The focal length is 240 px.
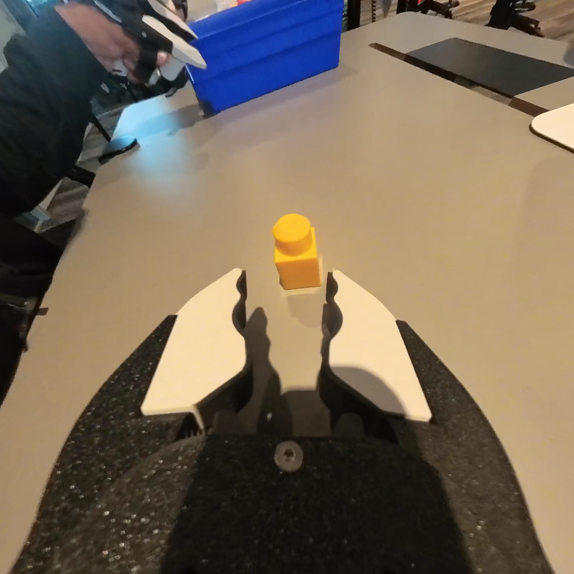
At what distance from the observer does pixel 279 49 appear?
43.4cm

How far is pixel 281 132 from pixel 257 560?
437 millimetres

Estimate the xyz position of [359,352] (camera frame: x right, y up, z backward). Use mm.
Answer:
(23, -21, -76)

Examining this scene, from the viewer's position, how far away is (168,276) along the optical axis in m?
0.243

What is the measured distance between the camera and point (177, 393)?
0.064m

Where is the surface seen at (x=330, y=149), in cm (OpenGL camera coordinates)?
(5.8, 18.2, -31.9)

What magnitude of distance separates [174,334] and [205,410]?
1.16 inches

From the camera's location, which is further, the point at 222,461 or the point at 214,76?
the point at 214,76

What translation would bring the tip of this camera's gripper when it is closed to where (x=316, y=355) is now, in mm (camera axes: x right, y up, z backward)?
(22, -59, -27)

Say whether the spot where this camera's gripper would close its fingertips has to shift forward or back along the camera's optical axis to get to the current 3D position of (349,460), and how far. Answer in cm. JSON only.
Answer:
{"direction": "back", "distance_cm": 9.5}

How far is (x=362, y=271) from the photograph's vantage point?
0.664ft

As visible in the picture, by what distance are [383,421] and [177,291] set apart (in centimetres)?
21.4

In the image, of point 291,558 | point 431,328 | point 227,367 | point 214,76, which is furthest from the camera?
point 214,76

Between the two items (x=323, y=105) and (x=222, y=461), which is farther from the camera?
(x=323, y=105)

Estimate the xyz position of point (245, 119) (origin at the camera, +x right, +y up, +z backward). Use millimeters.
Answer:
(-73, 298, -427)

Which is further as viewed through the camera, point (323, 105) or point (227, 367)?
point (323, 105)

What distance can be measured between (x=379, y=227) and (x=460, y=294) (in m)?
0.089

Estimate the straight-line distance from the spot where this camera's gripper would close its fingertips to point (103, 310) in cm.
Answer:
20.2

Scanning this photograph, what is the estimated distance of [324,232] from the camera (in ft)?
0.776

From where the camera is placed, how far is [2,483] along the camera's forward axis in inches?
6.38

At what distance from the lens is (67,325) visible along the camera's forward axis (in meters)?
0.232

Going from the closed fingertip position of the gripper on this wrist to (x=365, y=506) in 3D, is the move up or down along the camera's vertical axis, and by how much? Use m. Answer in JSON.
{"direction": "down", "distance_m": 0.049}

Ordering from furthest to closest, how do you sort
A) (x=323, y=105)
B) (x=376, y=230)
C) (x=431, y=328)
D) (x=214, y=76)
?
1. (x=214, y=76)
2. (x=323, y=105)
3. (x=376, y=230)
4. (x=431, y=328)

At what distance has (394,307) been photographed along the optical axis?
179 millimetres

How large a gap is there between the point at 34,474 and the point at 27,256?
0.219m

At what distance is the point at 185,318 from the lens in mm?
88

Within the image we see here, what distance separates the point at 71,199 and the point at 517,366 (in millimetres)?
2952
